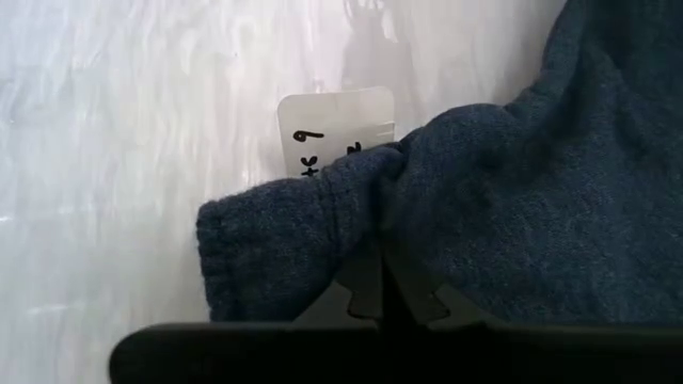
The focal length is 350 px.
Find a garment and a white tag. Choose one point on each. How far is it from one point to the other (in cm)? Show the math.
Garment: pixel (525, 192), depth ~ 11.8 cm
White tag: pixel (335, 124), depth ~ 11.7 cm
Gap across the image ~ 6.9 cm
Depth gap = 11.8 - 11.7 = 0.1 cm
Straight-line distance = sqrt(gap across the image**2 + depth gap**2) = sqrt(6.9**2 + 0.1**2) = 6.9 cm
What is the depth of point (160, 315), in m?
0.10
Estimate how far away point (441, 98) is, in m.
0.13
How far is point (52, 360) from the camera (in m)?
0.10
